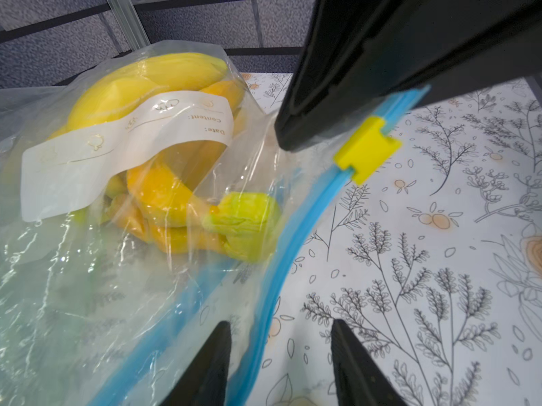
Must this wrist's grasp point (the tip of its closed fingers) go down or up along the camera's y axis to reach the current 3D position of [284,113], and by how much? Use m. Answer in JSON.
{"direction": "up", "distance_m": 0.086}

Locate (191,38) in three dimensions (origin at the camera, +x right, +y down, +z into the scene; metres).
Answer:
(-0.176, -0.343, 0.512)

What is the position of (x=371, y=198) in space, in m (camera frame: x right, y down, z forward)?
(0.083, -0.003, 0.186)

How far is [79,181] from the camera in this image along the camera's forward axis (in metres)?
0.151

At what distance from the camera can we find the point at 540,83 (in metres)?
0.255

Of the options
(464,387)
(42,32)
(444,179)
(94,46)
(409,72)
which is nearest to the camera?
(409,72)

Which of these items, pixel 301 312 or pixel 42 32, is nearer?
pixel 301 312

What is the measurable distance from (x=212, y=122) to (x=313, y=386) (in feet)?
0.523

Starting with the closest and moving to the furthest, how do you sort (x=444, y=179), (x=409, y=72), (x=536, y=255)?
(x=409, y=72), (x=536, y=255), (x=444, y=179)

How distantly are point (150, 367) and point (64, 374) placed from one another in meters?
0.048

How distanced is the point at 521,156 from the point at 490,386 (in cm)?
18.4

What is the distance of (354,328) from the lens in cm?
12.9

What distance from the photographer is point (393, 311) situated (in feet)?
0.429

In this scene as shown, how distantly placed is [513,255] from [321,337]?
0.430 ft

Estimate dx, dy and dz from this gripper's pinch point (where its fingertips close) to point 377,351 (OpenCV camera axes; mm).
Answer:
(53, 24, 24)

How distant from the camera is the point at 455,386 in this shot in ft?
0.348

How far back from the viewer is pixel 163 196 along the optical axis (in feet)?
0.462

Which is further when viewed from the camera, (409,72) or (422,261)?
(422,261)

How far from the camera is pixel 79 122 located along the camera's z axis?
6.59 inches

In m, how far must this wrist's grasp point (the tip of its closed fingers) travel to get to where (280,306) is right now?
0.049

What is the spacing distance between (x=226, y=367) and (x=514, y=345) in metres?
0.142

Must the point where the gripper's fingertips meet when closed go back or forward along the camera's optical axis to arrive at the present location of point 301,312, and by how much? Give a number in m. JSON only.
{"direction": "forward", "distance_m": 0.044}

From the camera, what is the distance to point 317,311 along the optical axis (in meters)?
0.138

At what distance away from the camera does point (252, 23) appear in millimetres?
436

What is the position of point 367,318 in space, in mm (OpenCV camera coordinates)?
(56, 63, 131)

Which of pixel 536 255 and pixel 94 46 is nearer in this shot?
pixel 536 255

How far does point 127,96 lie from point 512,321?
0.915ft
